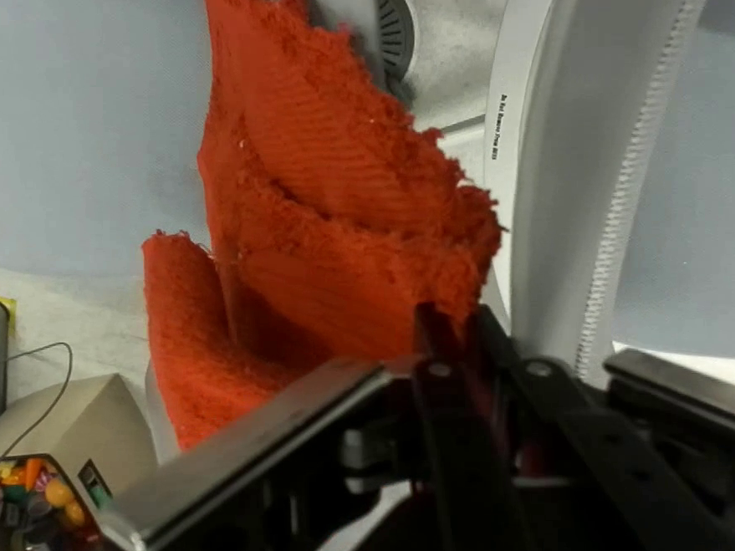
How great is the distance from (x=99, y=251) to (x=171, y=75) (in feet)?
0.739

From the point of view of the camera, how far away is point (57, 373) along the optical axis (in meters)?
1.337

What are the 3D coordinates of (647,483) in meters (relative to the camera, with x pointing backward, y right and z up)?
(-0.088, 0.040, -0.030)

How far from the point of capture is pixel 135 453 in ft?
4.308

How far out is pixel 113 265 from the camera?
727 millimetres

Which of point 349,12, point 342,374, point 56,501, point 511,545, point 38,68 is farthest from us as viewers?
point 56,501

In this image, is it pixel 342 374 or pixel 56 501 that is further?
pixel 56 501

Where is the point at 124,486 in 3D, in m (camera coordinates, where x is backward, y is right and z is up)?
(-1.257, -0.504, -0.437)

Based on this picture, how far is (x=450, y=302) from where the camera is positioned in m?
0.170

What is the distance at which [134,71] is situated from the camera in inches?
25.68

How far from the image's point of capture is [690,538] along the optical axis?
7.5 centimetres

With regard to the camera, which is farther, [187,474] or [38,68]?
[38,68]

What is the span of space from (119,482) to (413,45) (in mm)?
1025

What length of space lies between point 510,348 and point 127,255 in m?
0.661

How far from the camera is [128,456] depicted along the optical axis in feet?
4.224

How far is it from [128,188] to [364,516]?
654 millimetres

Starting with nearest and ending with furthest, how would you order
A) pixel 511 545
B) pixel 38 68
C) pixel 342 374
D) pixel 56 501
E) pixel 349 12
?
pixel 511 545 → pixel 342 374 → pixel 349 12 → pixel 38 68 → pixel 56 501

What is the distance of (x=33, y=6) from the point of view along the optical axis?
0.628 m

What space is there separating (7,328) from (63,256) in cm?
71.4

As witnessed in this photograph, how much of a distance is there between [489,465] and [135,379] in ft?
4.480

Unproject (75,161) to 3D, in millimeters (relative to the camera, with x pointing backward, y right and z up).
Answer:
(-690, -331, 129)

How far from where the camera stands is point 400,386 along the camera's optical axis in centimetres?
12.8
